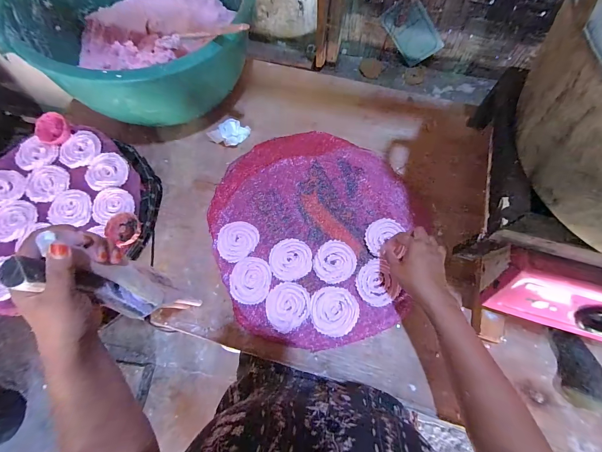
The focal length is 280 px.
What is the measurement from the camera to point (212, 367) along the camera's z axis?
1297 mm

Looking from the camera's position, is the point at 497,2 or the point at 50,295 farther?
the point at 497,2

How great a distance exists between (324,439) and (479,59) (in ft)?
2.96

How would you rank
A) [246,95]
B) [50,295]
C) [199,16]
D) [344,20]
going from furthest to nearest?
[344,20] > [246,95] > [199,16] > [50,295]

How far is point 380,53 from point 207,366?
1.41 metres

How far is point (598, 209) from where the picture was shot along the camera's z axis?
0.28 metres

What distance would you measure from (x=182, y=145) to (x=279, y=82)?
0.910ft

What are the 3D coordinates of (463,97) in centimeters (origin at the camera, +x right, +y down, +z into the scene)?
(43.3, -34.2, 73.8)

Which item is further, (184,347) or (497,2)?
(184,347)

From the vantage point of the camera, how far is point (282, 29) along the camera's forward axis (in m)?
0.77

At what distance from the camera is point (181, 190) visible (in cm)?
57.8

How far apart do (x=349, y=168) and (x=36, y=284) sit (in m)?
0.50

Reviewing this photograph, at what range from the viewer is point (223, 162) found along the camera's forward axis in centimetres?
59.7

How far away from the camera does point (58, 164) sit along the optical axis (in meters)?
0.54

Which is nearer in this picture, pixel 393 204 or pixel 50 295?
pixel 50 295

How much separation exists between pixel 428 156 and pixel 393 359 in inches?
15.93

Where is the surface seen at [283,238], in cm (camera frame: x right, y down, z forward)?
(-3.4, 2.4, 52.8)

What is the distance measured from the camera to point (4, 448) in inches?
46.60

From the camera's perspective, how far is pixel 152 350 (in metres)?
1.32

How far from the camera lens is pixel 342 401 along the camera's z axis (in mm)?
334

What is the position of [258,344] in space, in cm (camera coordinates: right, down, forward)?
(-7.3, 20.3, 47.6)

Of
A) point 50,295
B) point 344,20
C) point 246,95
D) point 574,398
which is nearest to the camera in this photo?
point 50,295

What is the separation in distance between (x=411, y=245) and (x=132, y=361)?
4.681 ft
